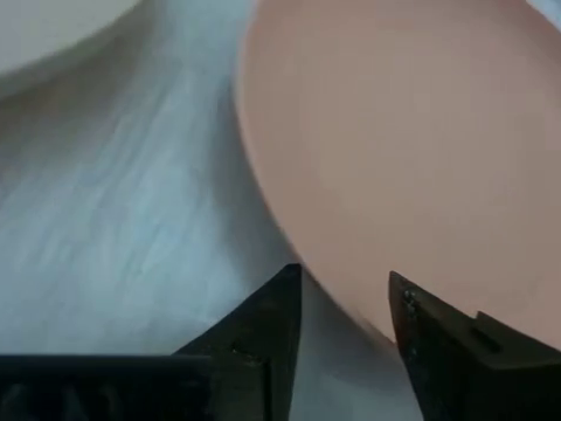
As viewed from the wrist camera, by how much is the plate @ (454, 168) above or below the gripper's line?
Answer:
1.5 cm up
gripper to the plate @ (454, 168): go left or go right?
Answer:
right
If the hand keeps moving straight where it points, how far until the fingertips are level with the plate @ (454, 168)?
Answer:
~6.6 cm
